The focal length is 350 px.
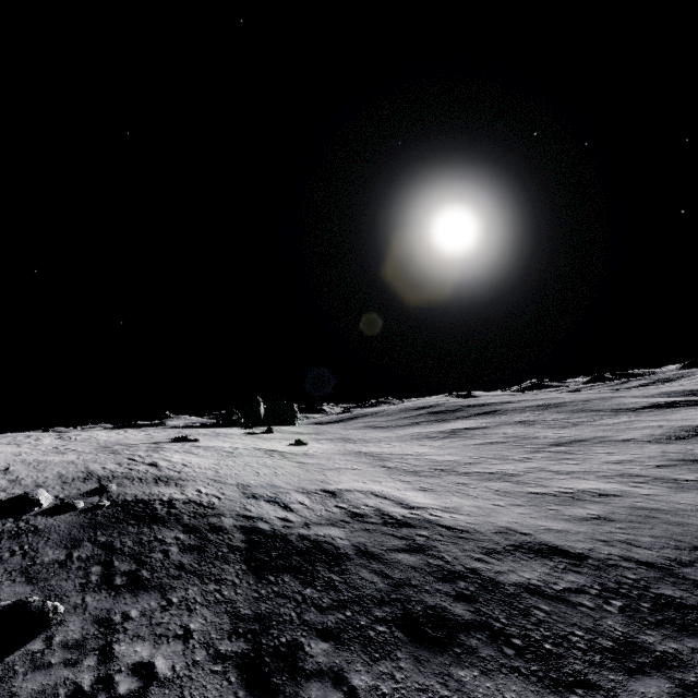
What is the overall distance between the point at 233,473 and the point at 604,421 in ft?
149

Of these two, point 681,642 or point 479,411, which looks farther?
point 479,411

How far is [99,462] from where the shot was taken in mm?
22109

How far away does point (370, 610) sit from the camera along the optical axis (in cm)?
998

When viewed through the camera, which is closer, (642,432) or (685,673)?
(685,673)

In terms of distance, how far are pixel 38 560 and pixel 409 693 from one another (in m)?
12.5

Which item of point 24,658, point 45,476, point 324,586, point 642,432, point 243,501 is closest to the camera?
point 24,658

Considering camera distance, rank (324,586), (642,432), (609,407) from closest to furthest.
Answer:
1. (324,586)
2. (642,432)
3. (609,407)

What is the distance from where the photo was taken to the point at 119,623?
927 cm

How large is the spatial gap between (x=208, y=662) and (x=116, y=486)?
13096mm

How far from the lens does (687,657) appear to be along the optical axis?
7.84m

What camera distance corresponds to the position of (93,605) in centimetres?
985

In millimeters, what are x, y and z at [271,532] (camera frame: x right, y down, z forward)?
(-3235, 7623, 14477)

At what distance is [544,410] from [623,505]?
177 feet

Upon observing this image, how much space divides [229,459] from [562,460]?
2519 centimetres

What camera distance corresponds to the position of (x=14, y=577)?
35.6 feet

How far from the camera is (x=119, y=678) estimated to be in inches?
303

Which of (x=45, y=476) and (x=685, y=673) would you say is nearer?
(x=685, y=673)

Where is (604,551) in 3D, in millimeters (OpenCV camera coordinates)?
(9137, 7228, 12469)

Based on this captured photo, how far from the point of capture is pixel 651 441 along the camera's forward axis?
1185 inches

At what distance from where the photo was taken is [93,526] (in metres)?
14.1

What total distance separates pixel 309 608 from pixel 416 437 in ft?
142

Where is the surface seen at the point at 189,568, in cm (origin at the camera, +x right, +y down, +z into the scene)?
(-542, 746, 1184)
